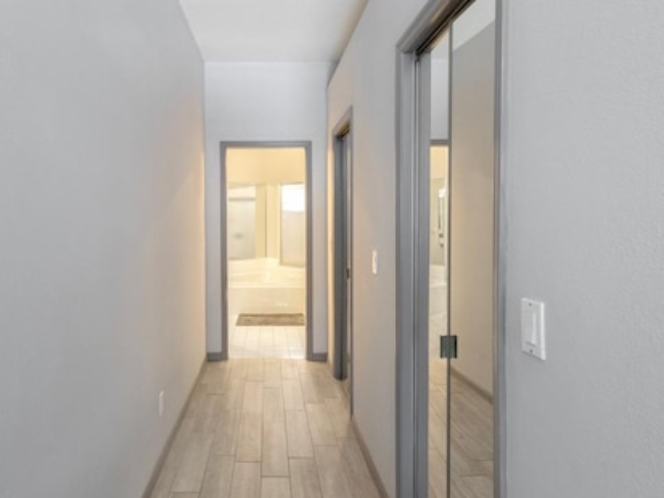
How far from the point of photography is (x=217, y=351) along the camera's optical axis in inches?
168

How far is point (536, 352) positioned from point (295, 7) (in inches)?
110

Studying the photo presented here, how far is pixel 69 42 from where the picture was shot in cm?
121

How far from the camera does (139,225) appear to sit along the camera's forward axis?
1.96m

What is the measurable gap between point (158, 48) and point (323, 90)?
218 centimetres

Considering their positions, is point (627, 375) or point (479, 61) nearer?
point (627, 375)

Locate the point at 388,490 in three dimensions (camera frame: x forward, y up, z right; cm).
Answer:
(225, -109, 23)

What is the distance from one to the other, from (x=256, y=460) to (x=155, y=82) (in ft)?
6.90

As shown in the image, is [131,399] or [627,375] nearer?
[627,375]

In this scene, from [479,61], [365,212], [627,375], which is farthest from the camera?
[365,212]

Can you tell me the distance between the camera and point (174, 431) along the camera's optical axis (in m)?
2.77

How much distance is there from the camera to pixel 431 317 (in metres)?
1.90

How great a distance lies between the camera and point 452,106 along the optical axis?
1635 millimetres

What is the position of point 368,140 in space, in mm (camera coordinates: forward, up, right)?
(2506, 573, 179)

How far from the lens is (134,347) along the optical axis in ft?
6.26

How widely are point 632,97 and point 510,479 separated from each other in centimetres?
83

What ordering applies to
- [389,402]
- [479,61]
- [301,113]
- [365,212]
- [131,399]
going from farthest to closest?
[301,113] → [365,212] → [389,402] → [131,399] → [479,61]

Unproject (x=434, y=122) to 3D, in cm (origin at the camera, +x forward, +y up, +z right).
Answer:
(181, 47, 37)

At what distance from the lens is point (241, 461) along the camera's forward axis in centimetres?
262

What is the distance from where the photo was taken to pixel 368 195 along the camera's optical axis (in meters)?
2.52

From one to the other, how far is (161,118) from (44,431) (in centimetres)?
172

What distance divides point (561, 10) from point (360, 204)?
1.84 m

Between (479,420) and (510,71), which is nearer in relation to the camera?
(510,71)
